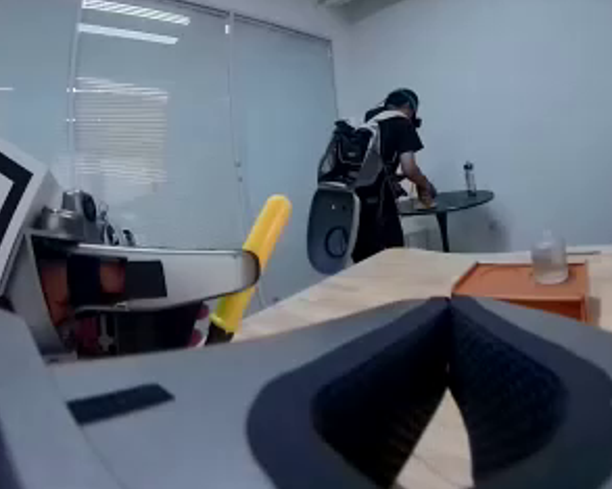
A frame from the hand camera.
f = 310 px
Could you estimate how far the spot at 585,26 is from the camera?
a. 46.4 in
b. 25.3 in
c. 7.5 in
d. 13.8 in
a. 46.4 in
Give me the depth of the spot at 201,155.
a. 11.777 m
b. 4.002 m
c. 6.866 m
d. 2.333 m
d. 2.333 m
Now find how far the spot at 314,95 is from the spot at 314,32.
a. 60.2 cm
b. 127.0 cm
a. 60.2 cm
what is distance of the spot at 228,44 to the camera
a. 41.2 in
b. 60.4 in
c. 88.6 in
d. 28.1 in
c. 88.6 in
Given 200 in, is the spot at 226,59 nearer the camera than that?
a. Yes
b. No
a. Yes
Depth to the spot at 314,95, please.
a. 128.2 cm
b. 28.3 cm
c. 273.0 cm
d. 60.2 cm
c. 273.0 cm
